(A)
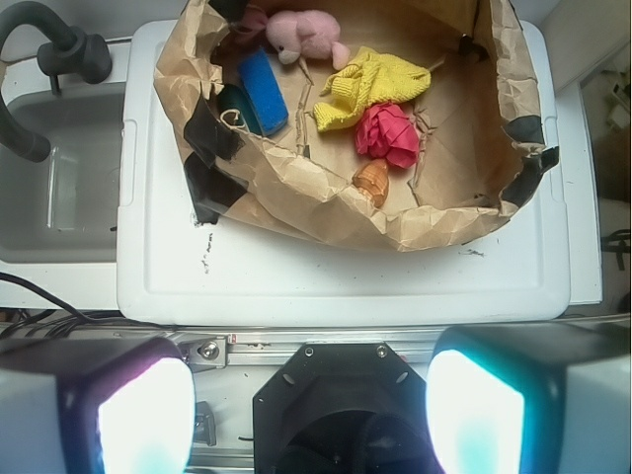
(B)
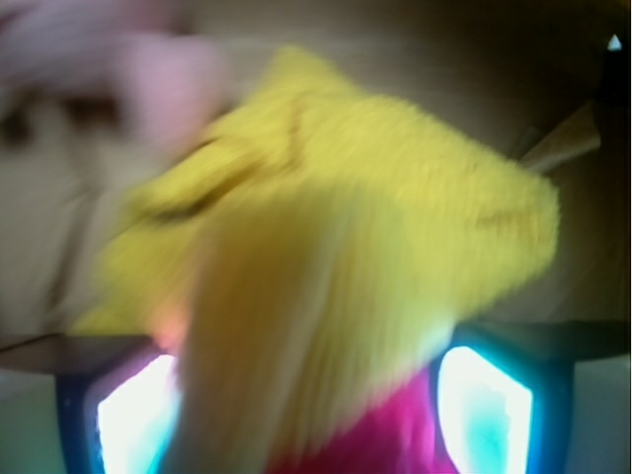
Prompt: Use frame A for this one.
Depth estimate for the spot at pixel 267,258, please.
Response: 28.6 cm or so.

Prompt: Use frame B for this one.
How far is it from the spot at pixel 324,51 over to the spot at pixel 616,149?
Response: Close to 9.7 cm.

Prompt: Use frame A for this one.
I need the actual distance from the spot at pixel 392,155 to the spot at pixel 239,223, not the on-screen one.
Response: It comes to 14.5 cm.

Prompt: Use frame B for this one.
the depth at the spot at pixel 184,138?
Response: It's roughly 8.2 cm from the lens.

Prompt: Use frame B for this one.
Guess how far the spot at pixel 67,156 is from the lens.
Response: 7.9 cm or so.

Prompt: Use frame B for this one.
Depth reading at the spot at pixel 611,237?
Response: 9.4 cm, roughly.

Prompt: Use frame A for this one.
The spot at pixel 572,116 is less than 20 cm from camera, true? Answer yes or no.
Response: no

